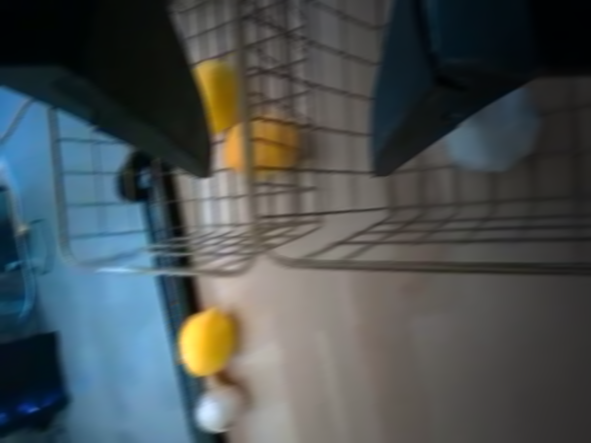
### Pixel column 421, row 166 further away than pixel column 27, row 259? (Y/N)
N.

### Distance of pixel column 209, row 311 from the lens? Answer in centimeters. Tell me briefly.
The camera is 41.7cm from pixel column 209, row 311.

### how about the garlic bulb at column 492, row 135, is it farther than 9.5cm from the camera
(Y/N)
Y.

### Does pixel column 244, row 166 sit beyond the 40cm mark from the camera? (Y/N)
N.

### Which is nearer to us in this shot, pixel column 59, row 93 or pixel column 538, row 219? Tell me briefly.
Pixel column 59, row 93 is closer.

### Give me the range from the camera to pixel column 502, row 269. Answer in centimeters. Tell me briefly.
I'd estimate 16.0cm.

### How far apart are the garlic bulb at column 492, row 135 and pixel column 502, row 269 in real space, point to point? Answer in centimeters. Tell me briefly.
It comes to 10.6cm.

